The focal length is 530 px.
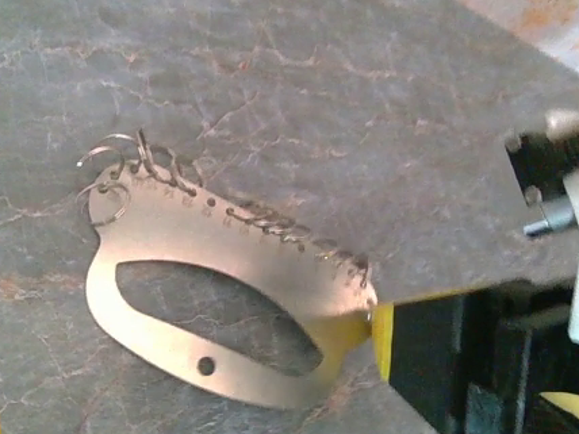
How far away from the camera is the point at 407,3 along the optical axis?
434 millimetres

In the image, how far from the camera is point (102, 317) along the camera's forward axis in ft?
0.693

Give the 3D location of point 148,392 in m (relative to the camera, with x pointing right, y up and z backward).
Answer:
(-0.058, -0.072, -0.212)

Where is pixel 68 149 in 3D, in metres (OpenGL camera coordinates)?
(-0.097, 0.030, -0.227)

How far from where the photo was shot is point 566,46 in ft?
1.804

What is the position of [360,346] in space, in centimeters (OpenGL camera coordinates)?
(3.8, -6.9, -28.6)

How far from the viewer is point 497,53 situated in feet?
1.621

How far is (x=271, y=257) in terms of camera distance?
10.64 inches

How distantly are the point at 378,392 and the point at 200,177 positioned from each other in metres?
0.146

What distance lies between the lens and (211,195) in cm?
26.2

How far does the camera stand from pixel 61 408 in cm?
19.2

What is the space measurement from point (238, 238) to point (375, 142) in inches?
5.24

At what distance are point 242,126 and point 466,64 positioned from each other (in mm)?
251

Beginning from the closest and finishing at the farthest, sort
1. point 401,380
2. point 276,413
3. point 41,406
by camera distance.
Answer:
1. point 41,406
2. point 401,380
3. point 276,413

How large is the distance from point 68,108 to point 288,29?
0.528ft

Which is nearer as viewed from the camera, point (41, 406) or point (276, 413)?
point (41, 406)

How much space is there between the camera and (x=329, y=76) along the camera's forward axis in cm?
34.7

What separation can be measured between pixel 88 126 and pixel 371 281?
0.173 m

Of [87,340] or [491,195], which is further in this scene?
[491,195]

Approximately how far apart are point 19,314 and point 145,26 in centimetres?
16.1

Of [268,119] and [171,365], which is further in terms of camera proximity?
[268,119]

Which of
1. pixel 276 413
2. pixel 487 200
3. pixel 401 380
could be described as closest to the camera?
pixel 401 380

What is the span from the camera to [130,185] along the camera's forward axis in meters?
0.238
